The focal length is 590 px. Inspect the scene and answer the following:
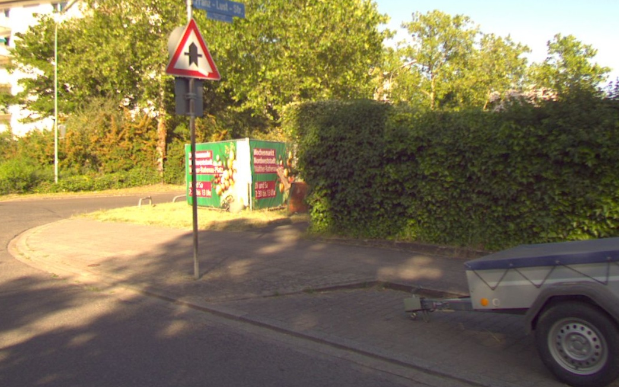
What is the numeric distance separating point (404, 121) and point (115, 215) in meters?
6.05

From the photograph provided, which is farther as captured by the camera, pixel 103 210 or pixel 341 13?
pixel 341 13

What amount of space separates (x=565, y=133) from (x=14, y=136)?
30.5 metres

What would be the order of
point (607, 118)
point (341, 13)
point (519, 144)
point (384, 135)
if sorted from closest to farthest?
point (607, 118)
point (519, 144)
point (384, 135)
point (341, 13)

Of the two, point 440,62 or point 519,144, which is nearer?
point 519,144

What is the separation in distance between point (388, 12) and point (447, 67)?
1058 inches

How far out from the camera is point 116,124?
97.7ft

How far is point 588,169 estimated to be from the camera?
7.68 meters

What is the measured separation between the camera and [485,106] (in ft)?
28.3

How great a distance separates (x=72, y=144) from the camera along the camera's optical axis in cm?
2900

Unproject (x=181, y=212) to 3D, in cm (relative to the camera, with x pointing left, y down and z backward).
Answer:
(254, 37, -1159)

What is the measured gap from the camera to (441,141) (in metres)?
8.81

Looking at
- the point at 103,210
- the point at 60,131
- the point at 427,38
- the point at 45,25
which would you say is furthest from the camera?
the point at 427,38

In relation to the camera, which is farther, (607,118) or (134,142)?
(134,142)

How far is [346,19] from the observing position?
66.2 feet

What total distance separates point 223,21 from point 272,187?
7.62 m

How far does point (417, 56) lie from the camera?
5223 cm

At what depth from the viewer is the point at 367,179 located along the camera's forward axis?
985 centimetres

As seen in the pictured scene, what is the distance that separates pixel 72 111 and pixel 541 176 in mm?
26595

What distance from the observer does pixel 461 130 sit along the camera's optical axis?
8.79 m

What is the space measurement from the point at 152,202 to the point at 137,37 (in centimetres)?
2008

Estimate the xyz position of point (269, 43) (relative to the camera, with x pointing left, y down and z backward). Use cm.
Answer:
(292, -1056, -4216)

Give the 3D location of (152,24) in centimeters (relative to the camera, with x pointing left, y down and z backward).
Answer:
(847, -882, -3079)
